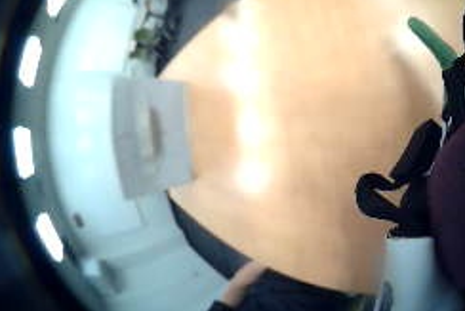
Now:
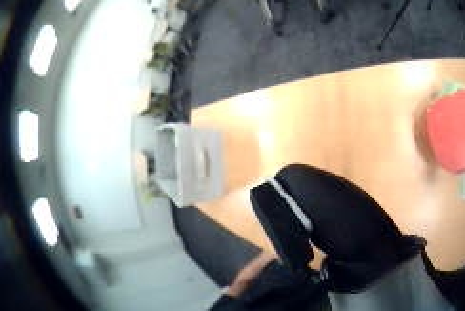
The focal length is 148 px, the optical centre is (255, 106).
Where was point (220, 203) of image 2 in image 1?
[195, 198]
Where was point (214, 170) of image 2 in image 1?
[178, 148]
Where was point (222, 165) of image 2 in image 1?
[189, 138]
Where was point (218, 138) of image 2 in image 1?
[180, 96]
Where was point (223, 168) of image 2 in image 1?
[192, 144]
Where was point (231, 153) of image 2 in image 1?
[200, 116]
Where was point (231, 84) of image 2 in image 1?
hidden
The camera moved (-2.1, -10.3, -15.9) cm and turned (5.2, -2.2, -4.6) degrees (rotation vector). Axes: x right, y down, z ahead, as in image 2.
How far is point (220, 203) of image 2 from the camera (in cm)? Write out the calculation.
Same point in image 1: (195, 198)
Lens distortion: too large to triangulate
Depth by eye ≈ 42.4 cm
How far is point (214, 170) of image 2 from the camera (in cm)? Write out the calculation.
Same point in image 1: (178, 148)
Lens distortion: too large to triangulate
Depth by eye ≈ 41.6 cm
